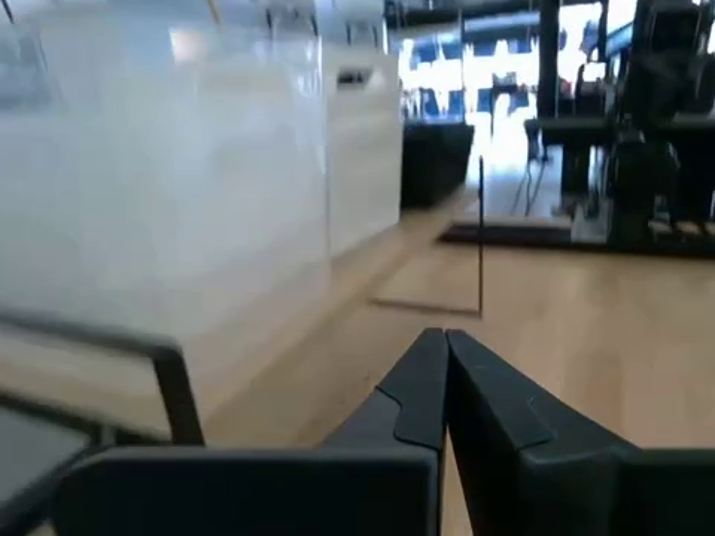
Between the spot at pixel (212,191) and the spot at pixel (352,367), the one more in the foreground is the spot at pixel (212,191).
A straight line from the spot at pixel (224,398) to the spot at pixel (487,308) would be 41.0 centimetres long.
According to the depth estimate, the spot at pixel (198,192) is 18.6 centimetres from the camera.
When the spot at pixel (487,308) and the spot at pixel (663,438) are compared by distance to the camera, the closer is the spot at pixel (663,438).
